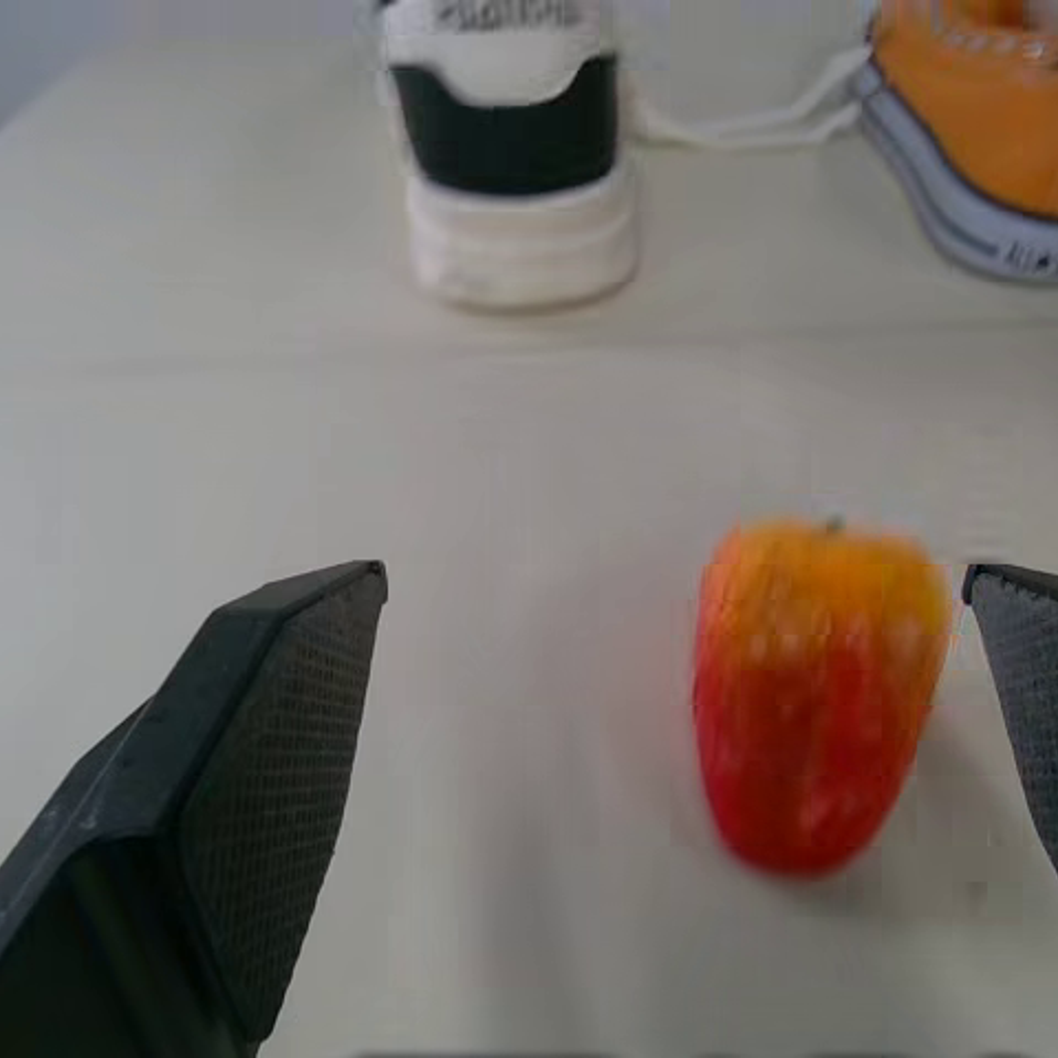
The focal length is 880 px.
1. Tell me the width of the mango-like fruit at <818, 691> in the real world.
4.4 centimeters
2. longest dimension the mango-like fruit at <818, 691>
6.9 centimeters
